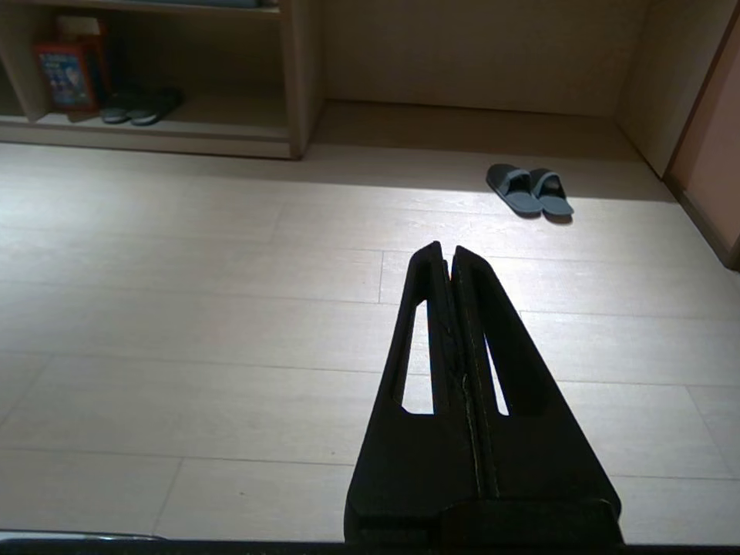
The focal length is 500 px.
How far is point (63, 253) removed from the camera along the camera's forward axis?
1.214 meters

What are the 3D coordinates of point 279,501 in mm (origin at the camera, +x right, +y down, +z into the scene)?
(-133, 334, 752)

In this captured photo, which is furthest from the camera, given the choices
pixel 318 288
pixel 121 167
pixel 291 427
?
pixel 121 167

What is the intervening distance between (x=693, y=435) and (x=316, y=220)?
0.979m

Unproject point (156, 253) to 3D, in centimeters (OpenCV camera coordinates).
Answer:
(-50.1, -5.5, 122.1)

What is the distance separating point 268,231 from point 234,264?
0.151 m

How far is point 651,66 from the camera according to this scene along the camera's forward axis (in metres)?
1.637

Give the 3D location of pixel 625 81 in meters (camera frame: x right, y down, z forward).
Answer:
(0.983, -0.755, 1.835)

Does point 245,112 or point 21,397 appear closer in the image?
point 21,397

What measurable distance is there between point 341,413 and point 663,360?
2.172 ft

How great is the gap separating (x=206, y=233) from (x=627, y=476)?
1070mm

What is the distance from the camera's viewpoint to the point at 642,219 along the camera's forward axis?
1.386m

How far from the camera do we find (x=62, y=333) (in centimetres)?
102.2

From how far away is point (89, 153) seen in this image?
160.9cm

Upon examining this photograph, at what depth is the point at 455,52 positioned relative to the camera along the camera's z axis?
6.067 ft

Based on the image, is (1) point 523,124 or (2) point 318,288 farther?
(1) point 523,124

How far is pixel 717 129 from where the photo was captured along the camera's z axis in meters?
1.295

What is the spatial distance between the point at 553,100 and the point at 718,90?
69.6cm

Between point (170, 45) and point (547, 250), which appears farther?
point (170, 45)

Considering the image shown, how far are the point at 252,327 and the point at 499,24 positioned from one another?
1.444m

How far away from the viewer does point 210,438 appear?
835mm

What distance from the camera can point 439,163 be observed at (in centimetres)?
160.5

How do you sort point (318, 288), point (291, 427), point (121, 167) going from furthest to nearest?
point (121, 167) → point (318, 288) → point (291, 427)
